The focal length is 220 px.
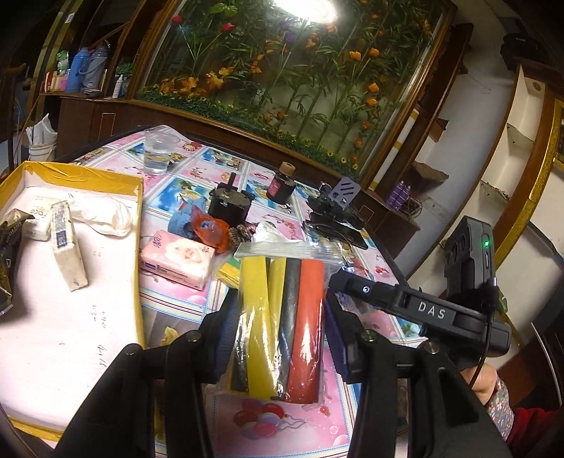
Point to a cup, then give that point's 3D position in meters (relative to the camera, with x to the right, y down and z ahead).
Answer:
(159,152), at (-0.231, -0.161, 0.342)

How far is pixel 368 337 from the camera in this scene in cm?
7.6

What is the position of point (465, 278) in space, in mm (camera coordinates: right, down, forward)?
(153, 34, 129)

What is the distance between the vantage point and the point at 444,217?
1.344 m

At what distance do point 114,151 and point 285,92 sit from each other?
1.194 m

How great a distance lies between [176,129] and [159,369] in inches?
56.95

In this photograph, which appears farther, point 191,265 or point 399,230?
point 399,230

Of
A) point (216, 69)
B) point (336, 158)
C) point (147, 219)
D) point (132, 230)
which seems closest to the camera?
point (132, 230)

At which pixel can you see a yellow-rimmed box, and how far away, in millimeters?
(139, 226), 206 millimeters

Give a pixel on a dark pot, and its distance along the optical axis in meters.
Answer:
[229, 206], 0.287 meters

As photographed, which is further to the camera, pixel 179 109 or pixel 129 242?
pixel 179 109

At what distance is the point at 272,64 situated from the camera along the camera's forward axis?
40.87 inches

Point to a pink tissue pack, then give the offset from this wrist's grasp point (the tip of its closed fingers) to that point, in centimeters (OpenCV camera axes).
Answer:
[176,258], offset (-11.1, -1.2, 7.9)

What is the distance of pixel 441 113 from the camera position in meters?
1.420

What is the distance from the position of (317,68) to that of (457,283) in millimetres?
1473

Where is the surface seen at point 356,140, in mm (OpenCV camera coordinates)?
(555, -706, 1404)

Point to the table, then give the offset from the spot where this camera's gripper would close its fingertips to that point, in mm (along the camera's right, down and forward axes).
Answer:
[197, 175], offset (-184, -170, 313)

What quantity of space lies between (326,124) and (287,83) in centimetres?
39.7

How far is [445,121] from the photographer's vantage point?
1387 millimetres

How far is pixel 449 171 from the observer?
1338 mm

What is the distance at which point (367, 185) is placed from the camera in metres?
1.487

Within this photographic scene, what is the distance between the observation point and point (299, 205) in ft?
1.858
